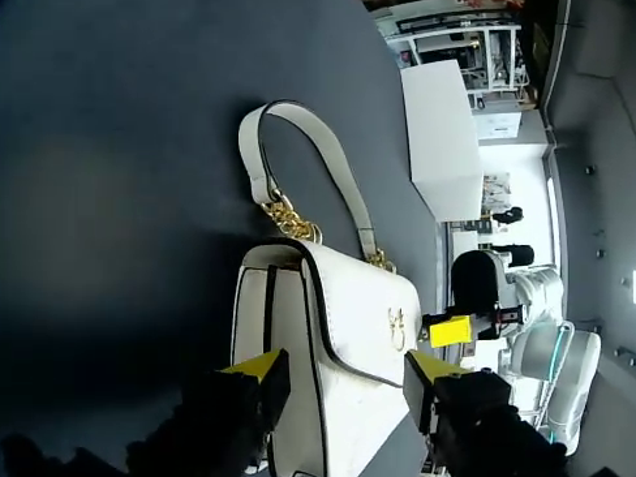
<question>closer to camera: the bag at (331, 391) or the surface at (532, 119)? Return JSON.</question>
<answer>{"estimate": "bag at (331, 391)"}</answer>
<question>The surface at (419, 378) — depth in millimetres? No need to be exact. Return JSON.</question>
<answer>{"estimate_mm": 87}</answer>
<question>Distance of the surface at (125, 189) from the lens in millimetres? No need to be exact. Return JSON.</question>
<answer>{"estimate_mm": 95}</answer>
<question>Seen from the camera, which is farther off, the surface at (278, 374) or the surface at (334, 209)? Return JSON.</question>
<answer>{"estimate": "surface at (334, 209)"}</answer>
